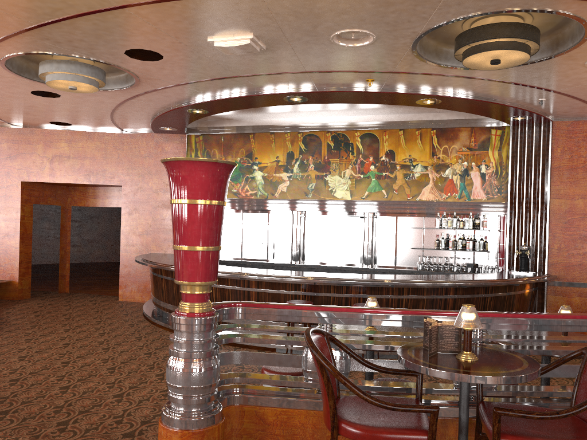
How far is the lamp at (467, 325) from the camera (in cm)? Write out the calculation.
Opposite edges: (468, 304), (468, 362)
Real size ≈ 27.1 cm
Size in pixels = 362 − 304 = 58 px
Focal length ≈ 510 px
Distance = focal length × real size ÷ size in pixels = 510 × 27.1 ÷ 58 = 238.3 cm
